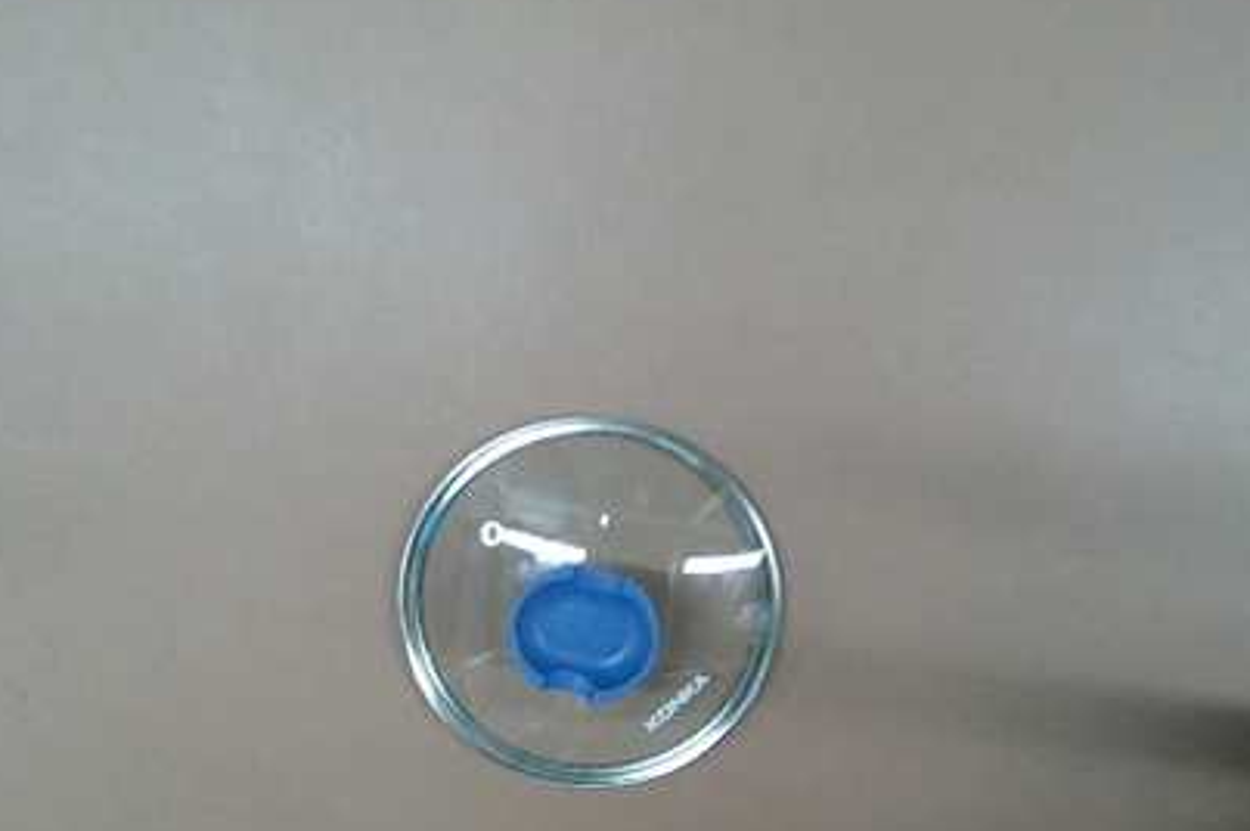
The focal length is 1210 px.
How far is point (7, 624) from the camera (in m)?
0.557
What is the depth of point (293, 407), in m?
0.537
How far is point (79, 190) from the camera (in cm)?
52.0
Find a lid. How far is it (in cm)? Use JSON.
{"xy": [590, 603], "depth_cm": 49.3}
